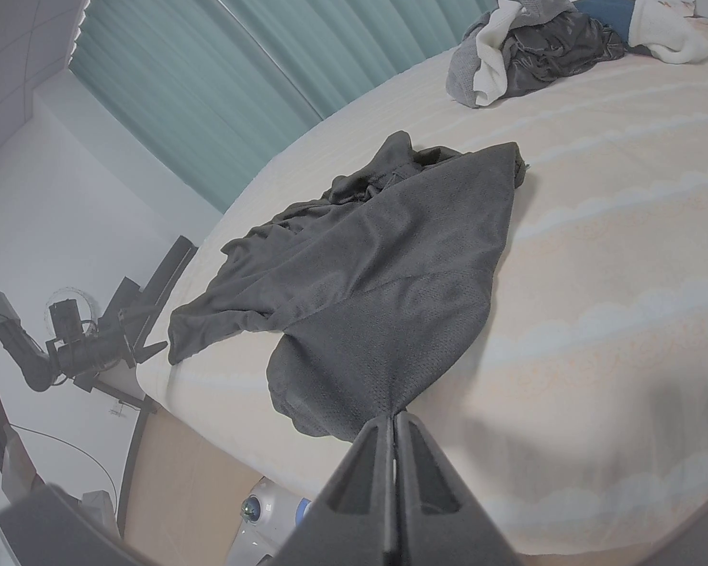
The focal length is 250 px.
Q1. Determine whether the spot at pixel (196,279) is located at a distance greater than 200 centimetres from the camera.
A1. no

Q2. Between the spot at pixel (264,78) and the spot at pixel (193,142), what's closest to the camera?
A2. the spot at pixel (264,78)

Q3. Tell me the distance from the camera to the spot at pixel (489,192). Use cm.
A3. about 14.4 centimetres

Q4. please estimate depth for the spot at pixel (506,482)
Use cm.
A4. about 7.4 centimetres

